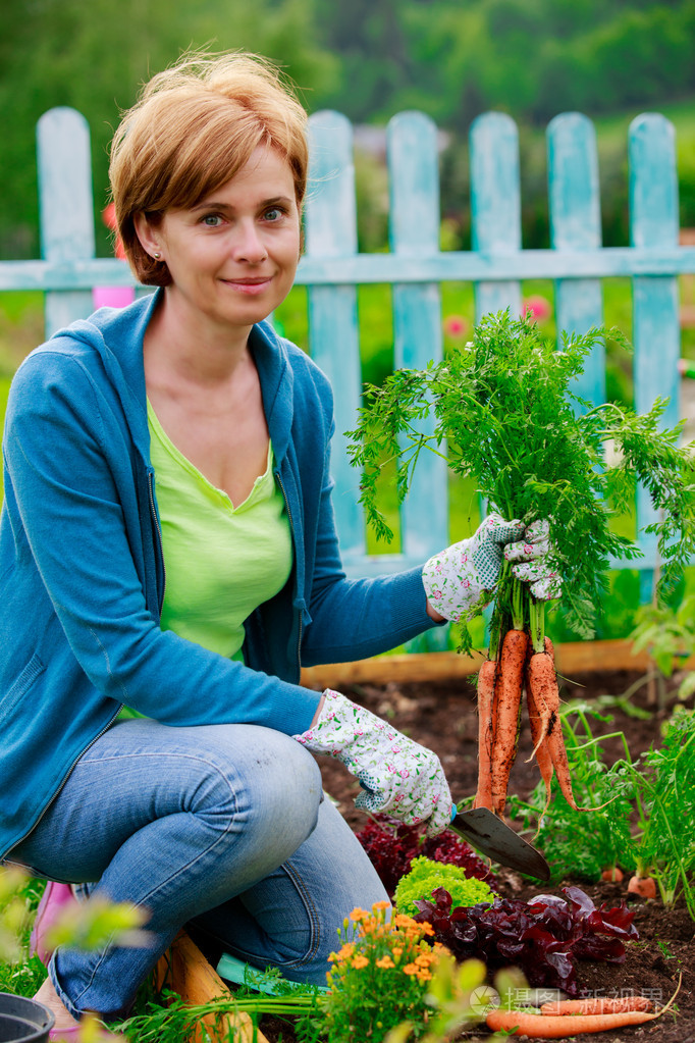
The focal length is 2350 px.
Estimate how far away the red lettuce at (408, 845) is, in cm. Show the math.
Opposite edges: (356, 833), (496, 886)
Actual size ≈ 14.8 cm
Apparent size = √((496 − 356)² + (886 − 833)²) = 150 px
Depth = focal length × actual size / apparent size = 2350 × 14.8 / 150 = 231.9 cm
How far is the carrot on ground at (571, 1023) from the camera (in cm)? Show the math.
Opposite edges: (485, 1018), (652, 1019)
Actual size ≈ 14.6 cm
Apparent size = √((652 − 485)² + (1019 − 1018)²) = 167 px
Depth = focal length × actual size / apparent size = 2350 × 14.6 / 167 = 205.4 cm
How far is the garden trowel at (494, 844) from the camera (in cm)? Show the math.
Opposite edges: (463, 811), (543, 881)
Actual size ≈ 9.9 cm
Apparent size = √((543 − 463)² + (881 − 811)²) = 106 px
Depth = focal length × actual size / apparent size = 2350 × 9.9 / 106 = 219.5 cm
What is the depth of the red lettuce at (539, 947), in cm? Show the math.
Opposite edges: (432, 892), (624, 960)
Actual size ≈ 18.3 cm
Apparent size = √((624 − 432)² + (960 − 892)²) = 204 px
Depth = focal length × actual size / apparent size = 2350 × 18.3 / 204 = 210.8 cm
